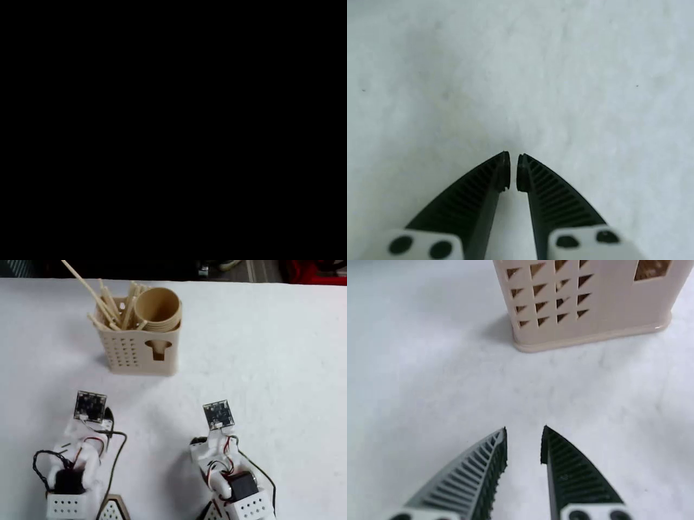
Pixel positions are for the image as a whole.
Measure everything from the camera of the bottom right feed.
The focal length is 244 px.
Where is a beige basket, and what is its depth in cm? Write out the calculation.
Pixel: (607, 309)
Edges: (506, 306), (672, 306)
Size in the image = 672 − 506 = 166 px
Real size ≈ 13.1 cm
Depth = focal length × real size ÷ size in the image = 244 × 13.1 ÷ 166 = 19.3 cm
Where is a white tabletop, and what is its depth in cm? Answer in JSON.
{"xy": [418, 368], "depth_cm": 23.6}
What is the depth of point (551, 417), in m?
0.187
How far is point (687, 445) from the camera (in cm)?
16.1
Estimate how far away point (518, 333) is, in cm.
20.4
